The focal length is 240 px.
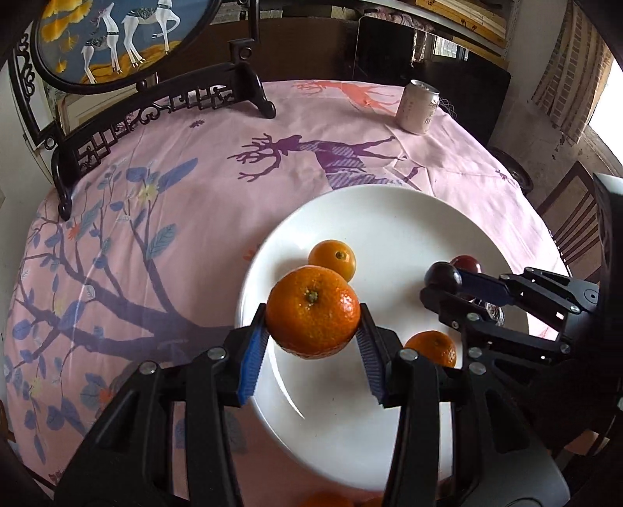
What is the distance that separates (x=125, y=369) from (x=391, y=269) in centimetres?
24.8

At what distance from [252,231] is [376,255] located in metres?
0.11

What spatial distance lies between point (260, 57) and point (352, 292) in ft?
3.44

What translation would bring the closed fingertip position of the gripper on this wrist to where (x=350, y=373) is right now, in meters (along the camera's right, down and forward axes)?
(0.028, 0.054, 0.021)

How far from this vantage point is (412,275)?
0.650ft

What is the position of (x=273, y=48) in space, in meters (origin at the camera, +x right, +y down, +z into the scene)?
(-0.156, -0.814, 0.720)

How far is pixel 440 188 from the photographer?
0.27m

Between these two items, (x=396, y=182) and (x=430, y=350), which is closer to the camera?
(x=430, y=350)

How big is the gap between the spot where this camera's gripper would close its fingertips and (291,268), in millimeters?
57

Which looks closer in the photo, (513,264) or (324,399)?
(324,399)

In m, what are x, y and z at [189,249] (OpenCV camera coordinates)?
(-0.111, 0.002, 0.198)

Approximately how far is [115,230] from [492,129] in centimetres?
171.9

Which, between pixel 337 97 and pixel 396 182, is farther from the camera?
pixel 337 97

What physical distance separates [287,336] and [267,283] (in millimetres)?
74

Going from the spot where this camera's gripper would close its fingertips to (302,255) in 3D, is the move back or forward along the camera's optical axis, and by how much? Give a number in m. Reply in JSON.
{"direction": "forward", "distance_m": 0.058}

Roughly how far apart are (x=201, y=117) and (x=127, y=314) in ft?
1.10

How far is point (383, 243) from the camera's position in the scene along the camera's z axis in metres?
0.21

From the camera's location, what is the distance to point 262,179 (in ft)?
0.82

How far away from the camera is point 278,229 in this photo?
17.8cm

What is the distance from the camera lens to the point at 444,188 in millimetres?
274

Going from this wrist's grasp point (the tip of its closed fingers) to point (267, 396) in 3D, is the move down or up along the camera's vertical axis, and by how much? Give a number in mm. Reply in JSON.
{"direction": "down", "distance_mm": 55}

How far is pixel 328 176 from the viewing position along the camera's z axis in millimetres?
258

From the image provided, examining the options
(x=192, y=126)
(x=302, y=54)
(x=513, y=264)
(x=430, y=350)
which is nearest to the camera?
(x=430, y=350)

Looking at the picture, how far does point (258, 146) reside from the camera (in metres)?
0.29

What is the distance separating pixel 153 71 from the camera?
0.727 feet

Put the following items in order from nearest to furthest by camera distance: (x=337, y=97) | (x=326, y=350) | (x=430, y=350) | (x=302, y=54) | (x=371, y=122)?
(x=326, y=350) → (x=430, y=350) → (x=371, y=122) → (x=337, y=97) → (x=302, y=54)

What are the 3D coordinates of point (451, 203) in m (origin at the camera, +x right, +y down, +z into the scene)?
(0.176, -0.055, 0.262)
